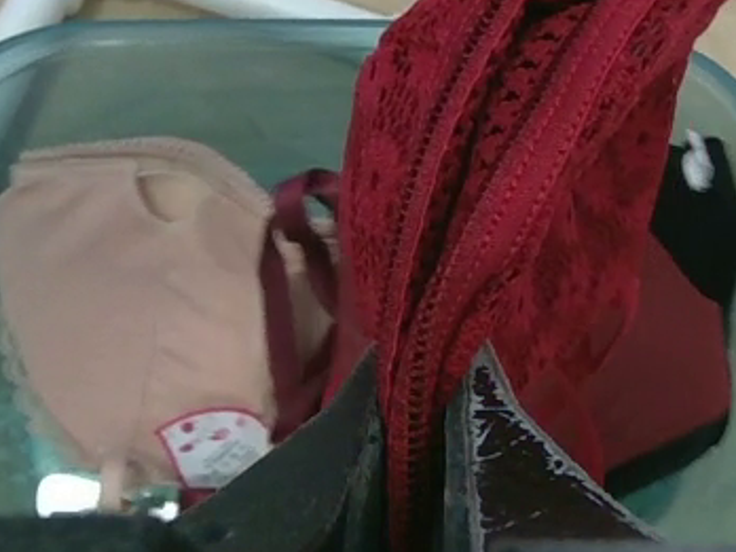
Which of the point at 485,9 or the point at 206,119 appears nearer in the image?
the point at 485,9

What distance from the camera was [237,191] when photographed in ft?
1.230

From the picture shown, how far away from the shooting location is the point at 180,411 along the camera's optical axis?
37.7 centimetres

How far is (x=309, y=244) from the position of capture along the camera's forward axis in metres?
0.313

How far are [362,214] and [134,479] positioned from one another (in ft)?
0.891

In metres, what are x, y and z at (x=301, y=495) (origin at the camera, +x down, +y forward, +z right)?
(0.020, 0.089, -0.006)

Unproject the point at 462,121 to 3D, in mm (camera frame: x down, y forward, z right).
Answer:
(-19, 110, 12)

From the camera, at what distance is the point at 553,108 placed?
10.5 centimetres

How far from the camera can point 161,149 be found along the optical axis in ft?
1.278

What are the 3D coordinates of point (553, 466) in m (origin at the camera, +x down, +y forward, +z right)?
(0.020, 0.095, 0.020)

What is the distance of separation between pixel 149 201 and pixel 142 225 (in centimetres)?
1.0

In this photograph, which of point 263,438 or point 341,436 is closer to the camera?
point 341,436

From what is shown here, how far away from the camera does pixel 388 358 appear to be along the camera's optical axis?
0.355 feet

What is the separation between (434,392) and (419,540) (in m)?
0.016

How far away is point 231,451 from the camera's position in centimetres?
36.5

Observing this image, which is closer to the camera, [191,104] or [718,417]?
[718,417]

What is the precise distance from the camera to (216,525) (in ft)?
0.265

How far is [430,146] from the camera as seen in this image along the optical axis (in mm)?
112

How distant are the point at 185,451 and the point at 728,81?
27.4cm

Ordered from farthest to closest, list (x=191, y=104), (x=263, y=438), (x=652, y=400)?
(x=191, y=104)
(x=263, y=438)
(x=652, y=400)

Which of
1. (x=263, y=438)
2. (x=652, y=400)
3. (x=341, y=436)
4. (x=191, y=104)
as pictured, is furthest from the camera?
(x=191, y=104)

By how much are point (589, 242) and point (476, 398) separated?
0.051m

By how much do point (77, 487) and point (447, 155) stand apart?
31.9 cm
